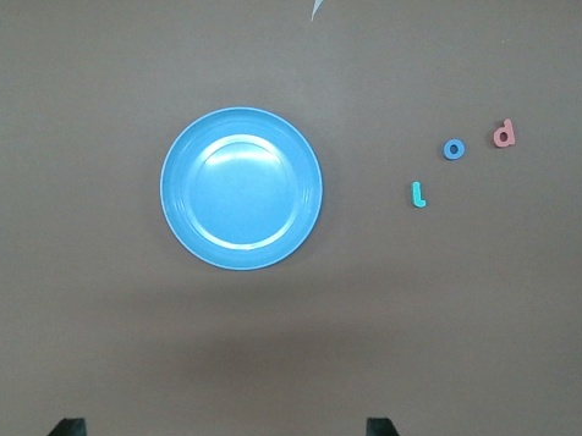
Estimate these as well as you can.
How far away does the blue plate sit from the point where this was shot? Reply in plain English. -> Depth: 59.5 centimeters.
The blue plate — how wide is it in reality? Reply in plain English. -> Close to 19.7 centimeters.
